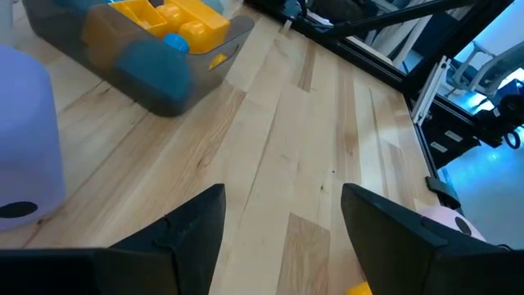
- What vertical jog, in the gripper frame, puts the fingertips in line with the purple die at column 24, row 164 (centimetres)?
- Looks like 0.7 cm up.
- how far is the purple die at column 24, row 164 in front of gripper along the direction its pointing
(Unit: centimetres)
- About 1.6 cm along the axis.
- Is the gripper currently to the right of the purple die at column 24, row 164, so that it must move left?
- Yep.
